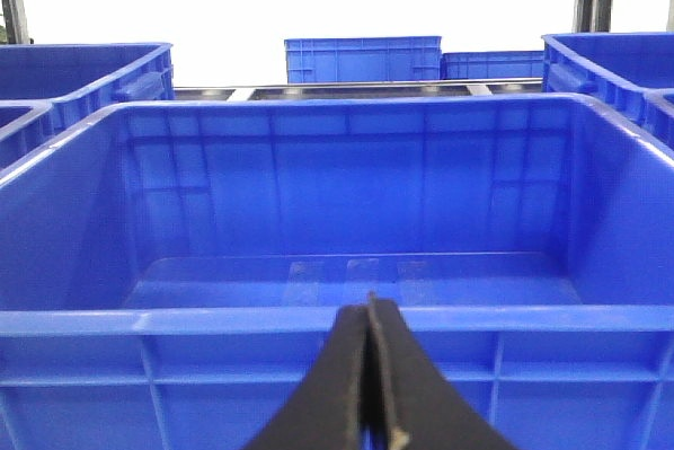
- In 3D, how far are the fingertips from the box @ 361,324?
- approx. 1.8 cm
